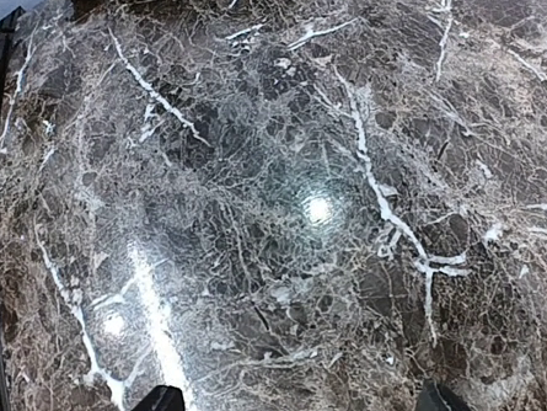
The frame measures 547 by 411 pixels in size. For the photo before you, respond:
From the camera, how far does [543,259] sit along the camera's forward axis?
0.714ft

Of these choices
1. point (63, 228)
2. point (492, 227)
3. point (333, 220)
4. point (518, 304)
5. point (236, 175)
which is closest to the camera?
point (518, 304)

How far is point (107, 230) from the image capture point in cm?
32.1

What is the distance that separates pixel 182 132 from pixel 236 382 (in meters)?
0.206

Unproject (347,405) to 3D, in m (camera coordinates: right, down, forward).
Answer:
(0.040, 0.112, 0.216)

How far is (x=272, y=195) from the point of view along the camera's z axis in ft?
0.961

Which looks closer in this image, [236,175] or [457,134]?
[457,134]

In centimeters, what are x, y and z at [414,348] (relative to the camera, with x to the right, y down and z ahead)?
(7.9, 8.1, 22.0)

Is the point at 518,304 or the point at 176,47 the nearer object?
the point at 518,304

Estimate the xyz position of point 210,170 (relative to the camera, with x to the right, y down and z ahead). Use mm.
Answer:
(-48, -26, 318)

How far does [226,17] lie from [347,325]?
33.0 cm

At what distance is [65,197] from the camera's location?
1.160 ft

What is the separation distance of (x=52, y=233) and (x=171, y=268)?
13.5cm

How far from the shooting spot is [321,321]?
9.55 inches

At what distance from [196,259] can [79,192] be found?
0.473 ft

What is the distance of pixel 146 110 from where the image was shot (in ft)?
1.227

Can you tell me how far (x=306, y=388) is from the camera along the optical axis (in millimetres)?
227

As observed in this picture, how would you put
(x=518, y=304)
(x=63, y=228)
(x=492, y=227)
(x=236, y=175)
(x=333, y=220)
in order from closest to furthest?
(x=518, y=304)
(x=492, y=227)
(x=333, y=220)
(x=236, y=175)
(x=63, y=228)

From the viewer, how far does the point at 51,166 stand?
14.95 inches

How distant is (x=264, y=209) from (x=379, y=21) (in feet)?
0.672

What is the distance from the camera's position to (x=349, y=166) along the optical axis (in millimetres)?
286

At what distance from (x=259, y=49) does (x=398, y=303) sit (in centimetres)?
25.6
